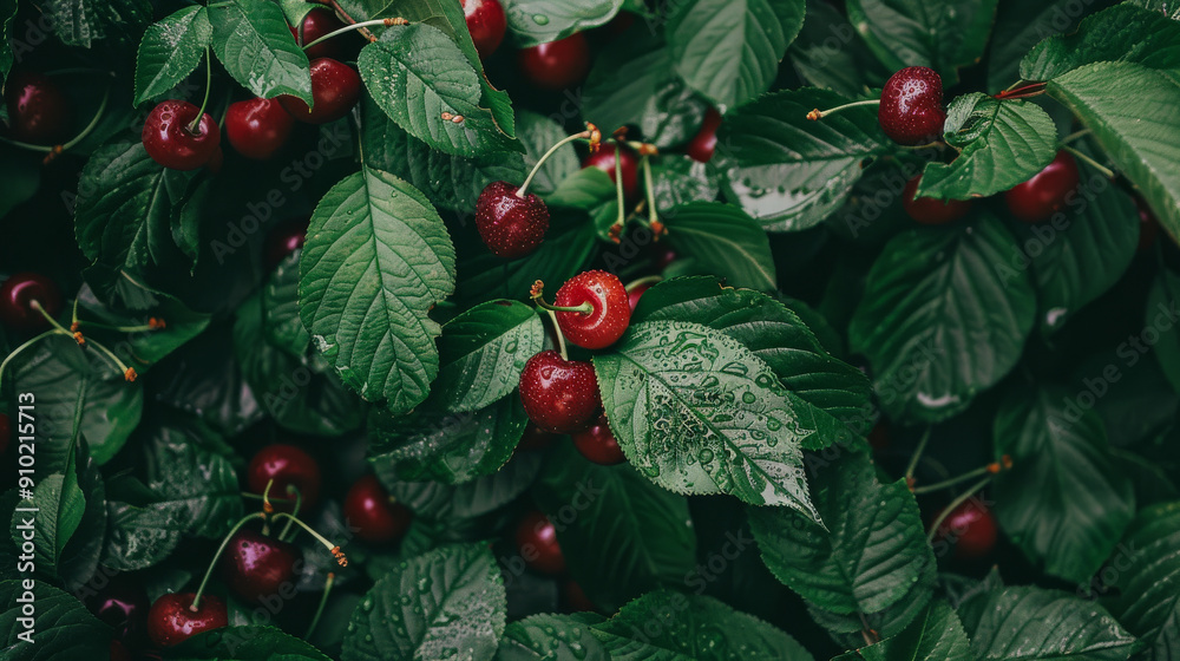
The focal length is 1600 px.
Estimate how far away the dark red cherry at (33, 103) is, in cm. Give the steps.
Opposite edges: (37, 73), (37, 144)
True span ≈ 2.2 cm
Span in the image = 144 - 73 = 71 px
Distance = focal length · true span / span in the image = 1600 · 2.2 / 71 = 49.6 cm
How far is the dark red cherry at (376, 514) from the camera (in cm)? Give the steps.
Opposite edges: (349, 488), (398, 540)
True span ≈ 2.3 cm
Span in the image = √((398 - 349)² + (540 - 488)²) = 71 px
Distance = focal length · true span / span in the image = 1600 · 2.3 / 71 = 51.8 cm
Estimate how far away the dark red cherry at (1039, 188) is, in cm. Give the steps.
Opposite edges: (1011, 214), (1076, 164)
True span ≈ 2.6 cm
Span in the image = √((1076 - 1011)² + (214 - 164)²) = 82 px
Distance = focal length · true span / span in the image = 1600 · 2.6 / 82 = 50.7 cm
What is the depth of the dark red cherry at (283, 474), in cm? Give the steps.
Opposite edges: (247, 476), (320, 475)
True span ≈ 2.4 cm
Span in the image = √((320 - 247)² + (476 - 475)²) = 73 px
Distance = focal length · true span / span in the image = 1600 · 2.4 / 73 = 52.6 cm
